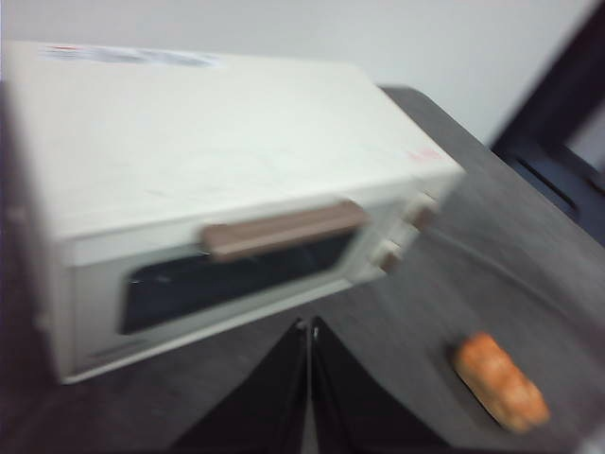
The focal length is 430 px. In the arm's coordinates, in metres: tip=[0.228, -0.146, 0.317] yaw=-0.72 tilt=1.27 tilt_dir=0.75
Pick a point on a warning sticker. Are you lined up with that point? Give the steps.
Warning sticker: pixel (55, 52)
Going straight down, the gripper lands: below the picture
Gap right in the picture: about -0.188 m
Gap up in the picture: about 0.270 m
Picture right, in the arm's axes = (cos(yaw), sin(yaw)) = (cos(-0.72), sin(-0.72)) = (0.752, -0.659)
Picture up, in the arm's axes = (-sin(yaw), cos(yaw)) = (0.659, 0.752)
Move = gap right * picture right + gap up * picture up = -0.188 * (0.752, -0.659) + 0.270 * (0.659, 0.752) = (0.037, 0.327) m
Goal = tip + move = (0.228, -0.146) + (0.037, 0.327) = (0.265, 0.181) m
Length of the move = sqrt(0.037^2 + 0.327^2) = 0.329 m
Lined up (within 0.02 m)? 0.329 >= 0.02, so no
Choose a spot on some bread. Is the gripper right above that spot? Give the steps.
Bread: pixel (484, 366)
Going straight down, the gripper lands: below the picture
Gap right in the picture: about 0.280 m
Gap up in the picture: about 0.199 m
Picture right, in the arm's axes = (cos(yaw), sin(yaw)) = (cos(-0.72), sin(-0.72)) = (0.752, -0.659)
Picture up, in the arm's axes = (-sin(yaw), cos(yaw)) = (0.659, 0.752)
Move = gap right * picture right + gap up * picture up = 0.280 * (0.752, -0.659) + 0.199 * (0.659, 0.752) = (0.342, -0.035) m
Goal = tip + move = (0.228, -0.146) + (0.342, -0.035) = (0.570, -0.181) m
Length of the move = sqrt(0.342^2 + (-0.035)^2) = 0.344 m
Lined up (within 0.02 m)? 0.344 >= 0.02, so no
